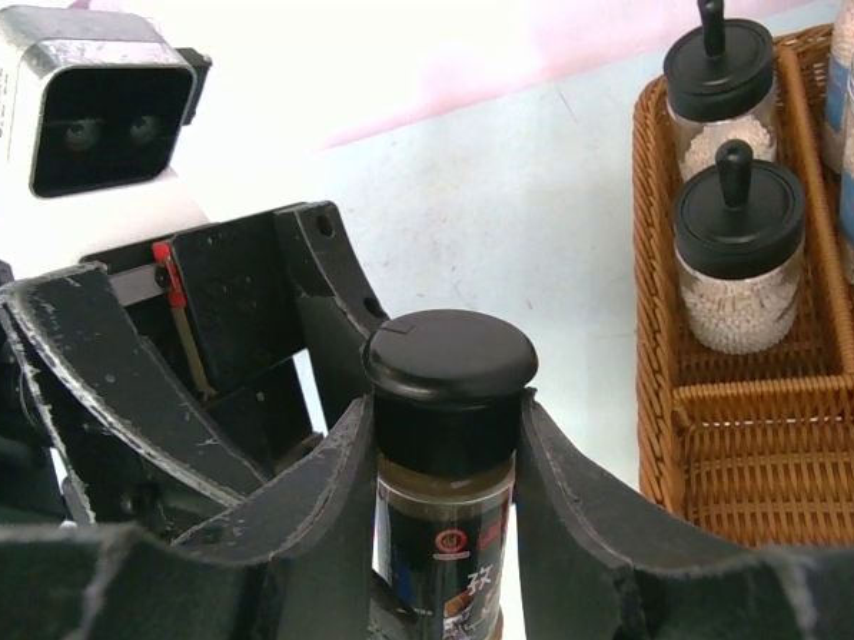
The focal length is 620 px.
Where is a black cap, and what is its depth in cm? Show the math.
Pixel: (738, 206)
Opposite edges: (704, 272), (776, 164)
Size in the image = √((776 − 704)² + (272 − 164)²) = 130 px
True size ≈ 6.5 cm
Distance = focal length × true size ÷ size in the image = 620 × 6.5 ÷ 130 = 31.0 cm
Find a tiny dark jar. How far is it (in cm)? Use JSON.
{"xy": [448, 358], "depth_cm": 13.7}
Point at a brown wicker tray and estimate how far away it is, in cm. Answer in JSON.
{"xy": [836, 440], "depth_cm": 33.6}
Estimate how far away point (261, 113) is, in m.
0.707
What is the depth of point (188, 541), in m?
0.069
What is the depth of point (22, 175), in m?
0.158
